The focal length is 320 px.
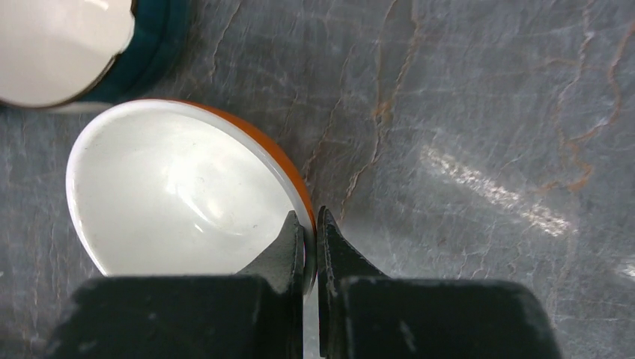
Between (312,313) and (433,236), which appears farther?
(433,236)

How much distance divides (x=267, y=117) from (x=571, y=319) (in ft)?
0.64

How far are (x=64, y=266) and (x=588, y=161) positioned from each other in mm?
336

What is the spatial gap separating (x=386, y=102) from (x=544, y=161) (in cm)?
8.3

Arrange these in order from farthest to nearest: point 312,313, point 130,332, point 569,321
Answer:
point 569,321 > point 312,313 > point 130,332

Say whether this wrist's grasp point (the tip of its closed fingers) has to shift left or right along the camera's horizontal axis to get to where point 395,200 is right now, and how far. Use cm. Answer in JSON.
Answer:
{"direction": "right", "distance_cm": 4.5}

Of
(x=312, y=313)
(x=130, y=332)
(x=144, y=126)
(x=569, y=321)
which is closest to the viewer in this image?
(x=130, y=332)

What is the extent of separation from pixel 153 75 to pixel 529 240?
0.21 meters

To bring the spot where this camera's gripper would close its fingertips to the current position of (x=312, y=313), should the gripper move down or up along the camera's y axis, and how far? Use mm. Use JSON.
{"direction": "down", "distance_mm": 25}

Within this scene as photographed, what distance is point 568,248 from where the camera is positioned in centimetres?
16.1

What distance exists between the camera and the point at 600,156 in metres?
0.15

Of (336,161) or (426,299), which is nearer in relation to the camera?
(426,299)

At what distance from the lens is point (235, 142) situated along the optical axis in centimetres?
15.2

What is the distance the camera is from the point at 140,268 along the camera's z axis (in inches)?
6.47

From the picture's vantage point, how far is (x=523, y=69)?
15.4 centimetres

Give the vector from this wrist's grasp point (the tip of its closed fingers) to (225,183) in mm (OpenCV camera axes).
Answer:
(-45, -15, 17)

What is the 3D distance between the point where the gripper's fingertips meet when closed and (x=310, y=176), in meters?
0.04

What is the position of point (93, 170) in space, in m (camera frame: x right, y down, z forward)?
(-0.099, -0.005, 0.143)

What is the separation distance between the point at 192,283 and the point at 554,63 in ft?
0.60

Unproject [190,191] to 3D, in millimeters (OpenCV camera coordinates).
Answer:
(-66, 6, 171)

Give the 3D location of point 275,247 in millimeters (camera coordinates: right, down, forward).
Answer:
(-12, 20, 98)

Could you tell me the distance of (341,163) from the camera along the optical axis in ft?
0.59

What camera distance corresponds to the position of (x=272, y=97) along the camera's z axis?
0.599ft

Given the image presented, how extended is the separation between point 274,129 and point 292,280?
125 mm

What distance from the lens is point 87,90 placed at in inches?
5.40

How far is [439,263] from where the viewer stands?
0.580ft

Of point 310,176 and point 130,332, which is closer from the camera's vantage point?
point 130,332
